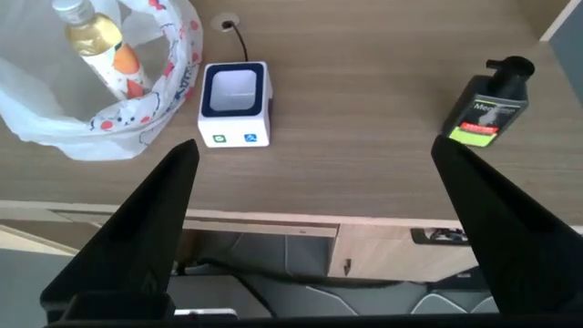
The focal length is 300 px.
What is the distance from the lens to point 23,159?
459 millimetres

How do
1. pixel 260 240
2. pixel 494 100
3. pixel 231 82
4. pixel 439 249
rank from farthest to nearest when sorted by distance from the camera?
pixel 260 240 → pixel 439 249 → pixel 231 82 → pixel 494 100

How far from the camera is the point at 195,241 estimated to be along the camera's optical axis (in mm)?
1100

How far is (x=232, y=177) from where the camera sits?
0.42 m

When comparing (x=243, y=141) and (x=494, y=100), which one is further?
(x=243, y=141)

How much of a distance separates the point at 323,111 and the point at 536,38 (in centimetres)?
40.5

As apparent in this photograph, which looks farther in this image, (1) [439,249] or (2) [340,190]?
(1) [439,249]

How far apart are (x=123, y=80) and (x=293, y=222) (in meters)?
0.32

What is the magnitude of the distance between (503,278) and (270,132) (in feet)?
1.23

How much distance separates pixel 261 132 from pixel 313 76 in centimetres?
16.2

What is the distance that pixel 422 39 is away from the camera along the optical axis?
0.54m

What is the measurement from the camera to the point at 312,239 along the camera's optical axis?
1079mm

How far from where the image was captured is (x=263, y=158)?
431mm

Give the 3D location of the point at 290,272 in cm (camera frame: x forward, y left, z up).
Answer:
(102.8, 0.4, -37.8)

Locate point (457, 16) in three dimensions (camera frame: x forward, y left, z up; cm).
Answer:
(56.0, -31.4, 27.6)

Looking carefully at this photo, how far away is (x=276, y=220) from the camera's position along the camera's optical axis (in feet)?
1.30

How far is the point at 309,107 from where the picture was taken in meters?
0.47
